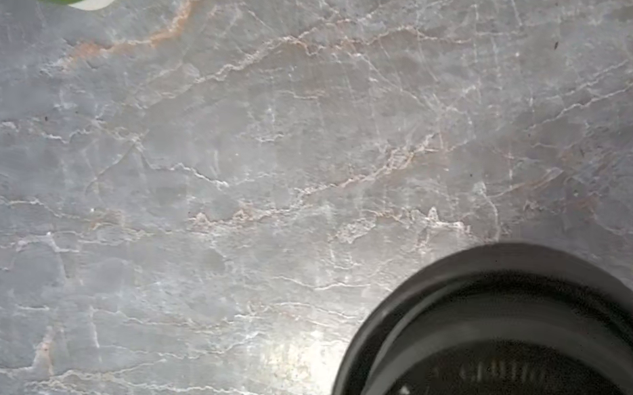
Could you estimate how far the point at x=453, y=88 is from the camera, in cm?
21 centimeters
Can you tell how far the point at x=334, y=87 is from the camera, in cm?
23 centimeters
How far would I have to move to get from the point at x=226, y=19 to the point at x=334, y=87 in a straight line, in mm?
66 millimeters
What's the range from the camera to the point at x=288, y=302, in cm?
24 centimeters
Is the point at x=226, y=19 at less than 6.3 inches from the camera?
no
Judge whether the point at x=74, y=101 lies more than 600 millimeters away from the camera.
no
